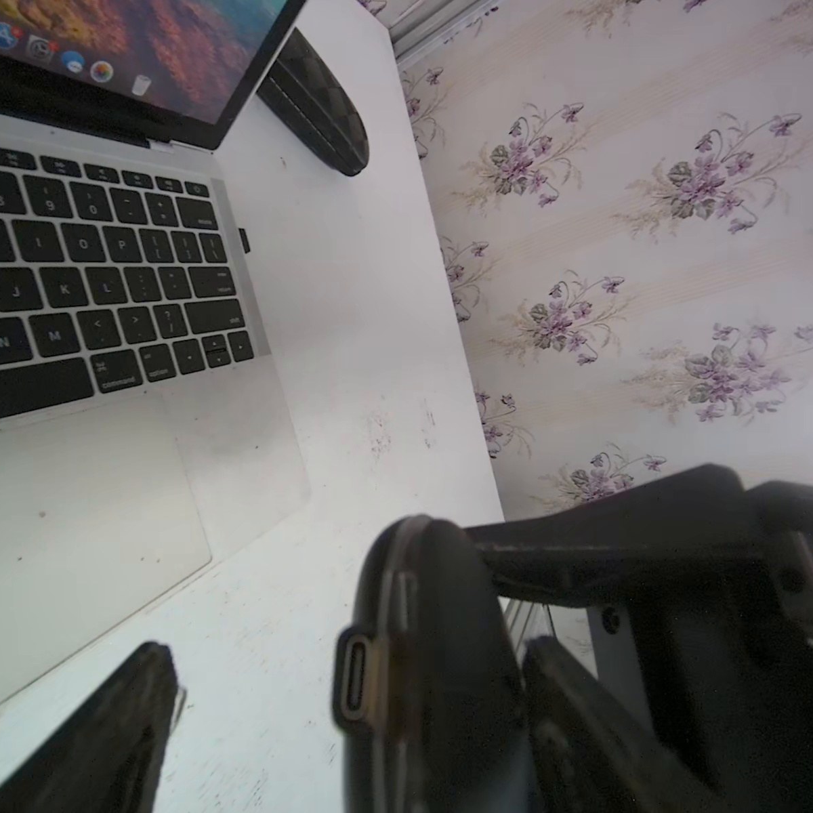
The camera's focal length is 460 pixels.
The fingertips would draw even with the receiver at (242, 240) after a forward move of 246 mm.
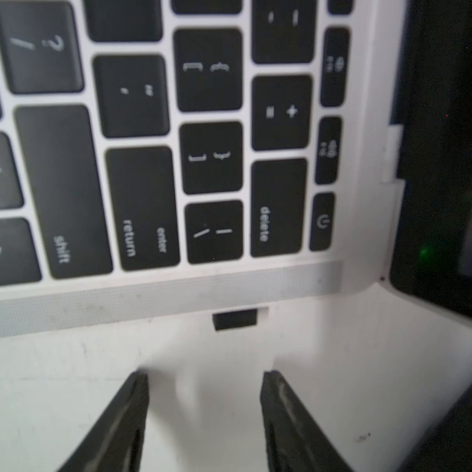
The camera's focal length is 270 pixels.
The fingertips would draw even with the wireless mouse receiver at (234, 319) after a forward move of 6 mm.
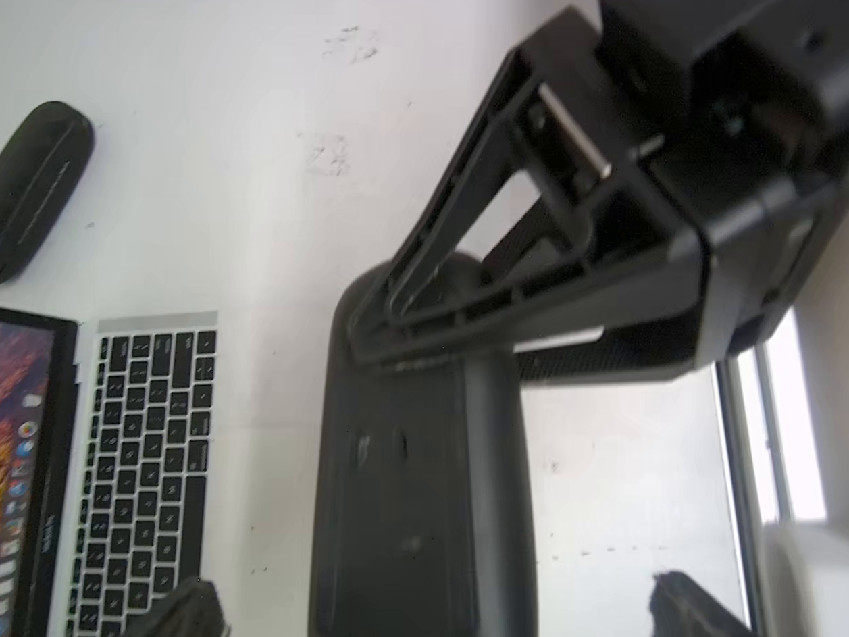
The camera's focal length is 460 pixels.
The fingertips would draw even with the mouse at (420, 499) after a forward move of 16 mm.
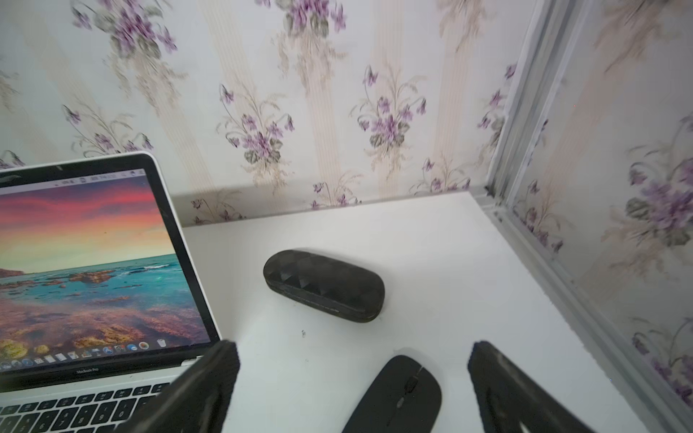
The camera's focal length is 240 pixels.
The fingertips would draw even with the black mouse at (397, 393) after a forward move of 64 mm.
